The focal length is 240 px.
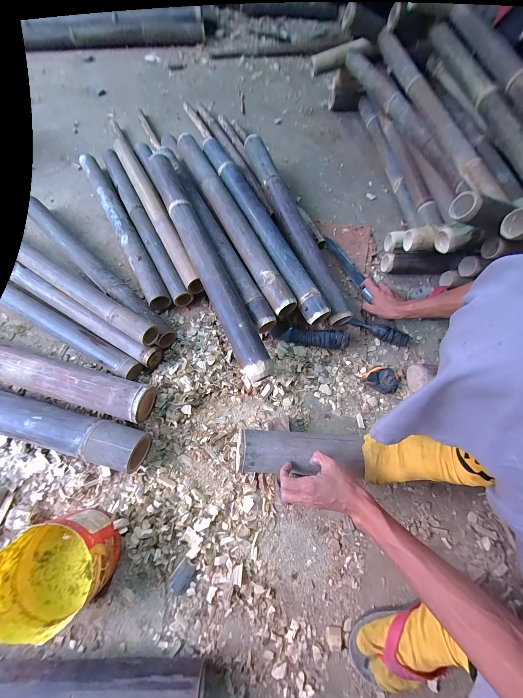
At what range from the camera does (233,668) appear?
0.403 meters

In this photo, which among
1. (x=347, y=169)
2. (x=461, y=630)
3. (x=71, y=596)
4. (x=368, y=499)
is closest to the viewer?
(x=461, y=630)

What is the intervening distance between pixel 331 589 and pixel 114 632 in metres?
0.383

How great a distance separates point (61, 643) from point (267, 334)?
0.664 m

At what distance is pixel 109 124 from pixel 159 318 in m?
0.917

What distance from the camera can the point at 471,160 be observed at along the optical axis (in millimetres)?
496

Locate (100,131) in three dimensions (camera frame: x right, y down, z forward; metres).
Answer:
(-0.607, -0.817, 0.914)

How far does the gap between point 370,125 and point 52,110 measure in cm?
121.5

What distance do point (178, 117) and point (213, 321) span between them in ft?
3.127

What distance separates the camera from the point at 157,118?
97.8 centimetres

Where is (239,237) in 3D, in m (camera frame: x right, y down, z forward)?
(-0.054, -0.276, 0.600)

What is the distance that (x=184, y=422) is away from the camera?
1.742 ft

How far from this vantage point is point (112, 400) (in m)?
0.476

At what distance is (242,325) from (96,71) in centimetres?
151.6

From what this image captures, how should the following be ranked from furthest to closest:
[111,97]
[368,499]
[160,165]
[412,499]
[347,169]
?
[111,97]
[347,169]
[160,165]
[412,499]
[368,499]

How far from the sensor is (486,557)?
0.457 m

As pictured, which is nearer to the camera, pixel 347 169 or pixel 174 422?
pixel 174 422

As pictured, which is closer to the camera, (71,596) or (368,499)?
(368,499)

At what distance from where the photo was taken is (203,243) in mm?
556

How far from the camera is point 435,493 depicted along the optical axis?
502mm

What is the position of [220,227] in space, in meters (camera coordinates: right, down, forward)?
(-0.107, -0.317, 0.636)

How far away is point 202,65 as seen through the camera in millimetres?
1211

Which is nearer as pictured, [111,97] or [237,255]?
[237,255]
